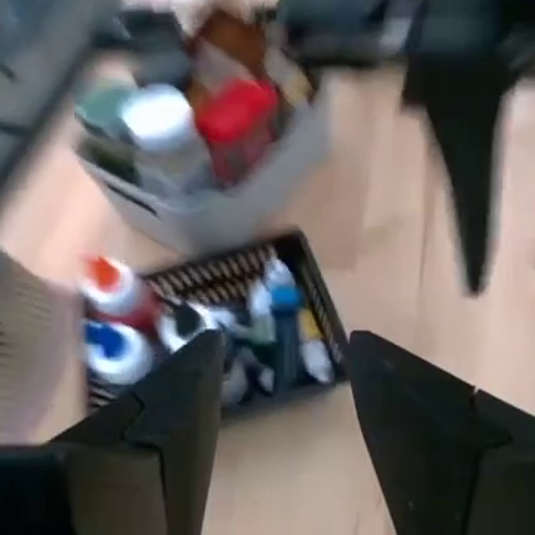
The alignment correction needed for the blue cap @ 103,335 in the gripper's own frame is 81 mm left and 57 mm down.
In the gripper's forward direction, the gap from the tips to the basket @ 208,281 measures 224 mm.
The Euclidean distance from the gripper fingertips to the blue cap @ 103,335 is 155 mm.
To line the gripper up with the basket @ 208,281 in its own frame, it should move 37 mm left and 69 mm down.
